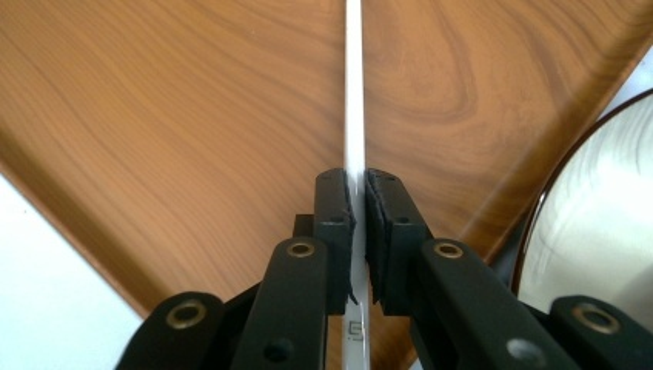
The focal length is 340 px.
| depth of the chopstick at x=353, y=93 | 11 cm |
